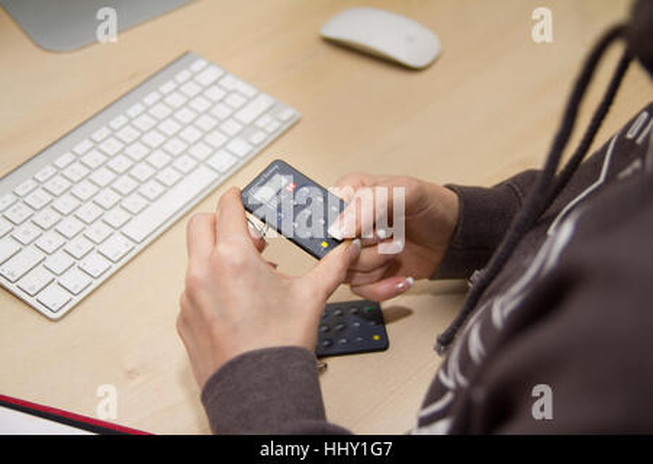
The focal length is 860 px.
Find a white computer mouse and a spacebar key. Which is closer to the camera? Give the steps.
White computer mouse: at (383, 35), depth ≈ 79.8 cm
Spacebar key: at (169, 203), depth ≈ 67.8 cm
Compare the depths: 67.8 < 79.8
Closer: spacebar key
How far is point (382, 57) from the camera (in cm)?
80.3
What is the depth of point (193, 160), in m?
0.700
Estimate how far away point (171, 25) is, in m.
0.817
